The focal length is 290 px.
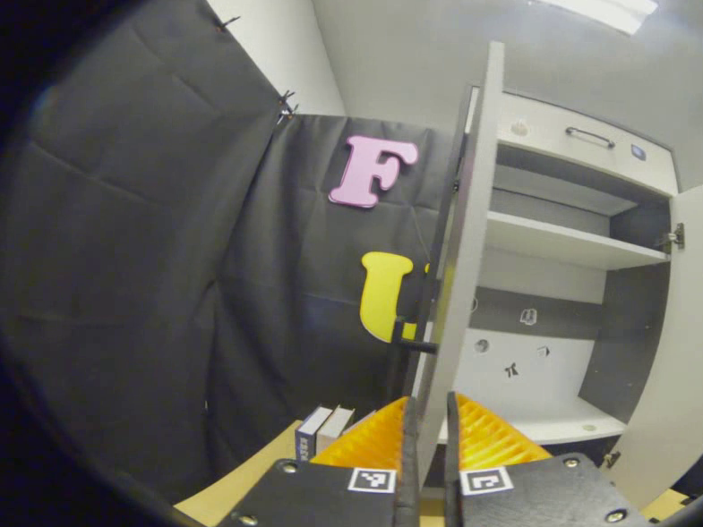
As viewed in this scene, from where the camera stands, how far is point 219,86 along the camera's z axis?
836 mm

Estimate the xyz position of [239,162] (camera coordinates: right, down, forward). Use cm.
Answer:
(-46.5, -43.1, 100.8)

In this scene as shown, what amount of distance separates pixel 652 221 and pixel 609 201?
0.124 meters

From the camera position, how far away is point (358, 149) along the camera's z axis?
976mm

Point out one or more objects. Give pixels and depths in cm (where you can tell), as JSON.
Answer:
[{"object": "dark handle", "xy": [414, 345]}, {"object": "light wooden floor", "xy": [242, 488]}, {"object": "double-door shoe cabinet", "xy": [573, 187], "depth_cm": 44.5}, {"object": "white shelf", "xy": [563, 241], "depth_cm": 37.0}]

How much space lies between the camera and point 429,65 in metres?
1.723

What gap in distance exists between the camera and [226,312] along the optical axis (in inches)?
37.14

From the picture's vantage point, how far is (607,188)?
0.374 m

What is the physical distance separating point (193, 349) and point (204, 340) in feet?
0.201

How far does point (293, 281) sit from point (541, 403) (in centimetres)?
83.4

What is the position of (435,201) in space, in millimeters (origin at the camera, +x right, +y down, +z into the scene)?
(273, -234, 899)

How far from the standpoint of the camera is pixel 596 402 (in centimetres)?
41.1

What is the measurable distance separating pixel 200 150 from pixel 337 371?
3.189 feet

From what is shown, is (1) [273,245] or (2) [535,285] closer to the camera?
(2) [535,285]

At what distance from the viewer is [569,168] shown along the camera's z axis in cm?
36.6

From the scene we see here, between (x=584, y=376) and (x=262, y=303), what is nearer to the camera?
(x=584, y=376)

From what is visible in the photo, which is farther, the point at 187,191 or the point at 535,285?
the point at 187,191

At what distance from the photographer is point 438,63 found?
166.8 cm
